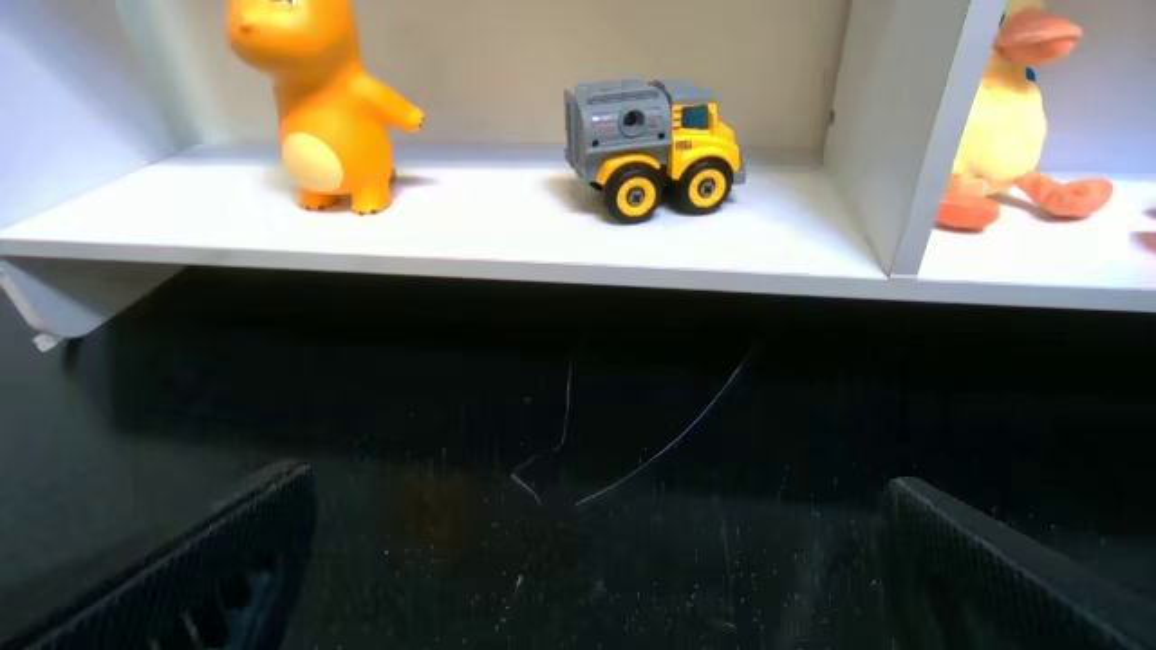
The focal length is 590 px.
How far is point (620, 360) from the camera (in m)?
0.380
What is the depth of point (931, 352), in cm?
37.0
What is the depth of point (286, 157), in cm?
34.7
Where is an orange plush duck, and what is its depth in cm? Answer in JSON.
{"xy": [1005, 134], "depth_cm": 31.0}
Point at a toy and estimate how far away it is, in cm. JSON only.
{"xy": [647, 134], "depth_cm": 31.3}
